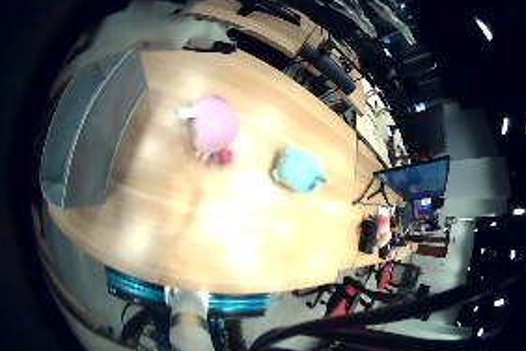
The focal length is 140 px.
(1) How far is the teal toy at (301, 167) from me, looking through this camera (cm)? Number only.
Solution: 35.5
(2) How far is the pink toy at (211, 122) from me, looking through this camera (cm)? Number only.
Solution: 23.8
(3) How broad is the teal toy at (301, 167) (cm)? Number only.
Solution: 14.8
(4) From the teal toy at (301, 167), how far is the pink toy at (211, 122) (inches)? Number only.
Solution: 9.2
